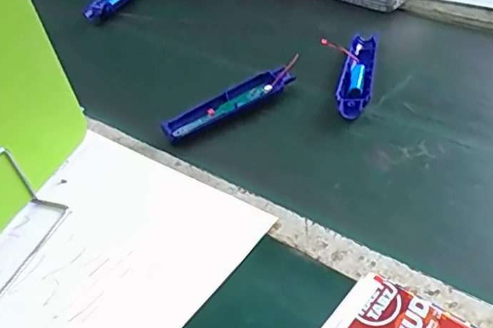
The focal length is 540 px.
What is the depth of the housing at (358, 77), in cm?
67.0
